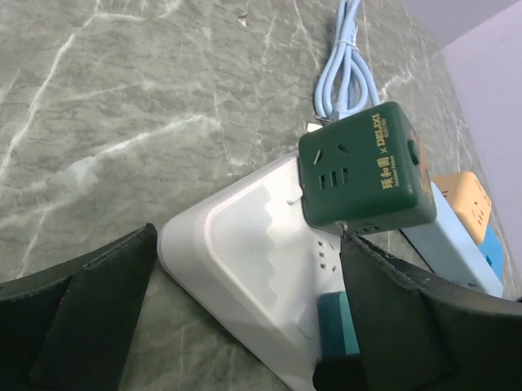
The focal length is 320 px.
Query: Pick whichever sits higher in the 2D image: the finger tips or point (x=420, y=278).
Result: The finger tips.
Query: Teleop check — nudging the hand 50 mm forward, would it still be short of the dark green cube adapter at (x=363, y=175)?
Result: Nope.
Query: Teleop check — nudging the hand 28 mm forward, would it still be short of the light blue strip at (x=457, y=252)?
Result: Yep.
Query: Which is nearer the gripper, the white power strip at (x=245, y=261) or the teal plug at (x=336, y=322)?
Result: The white power strip.
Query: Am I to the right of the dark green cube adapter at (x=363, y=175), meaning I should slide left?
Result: Nope.
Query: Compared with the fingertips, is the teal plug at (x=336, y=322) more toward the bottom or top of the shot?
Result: Bottom.
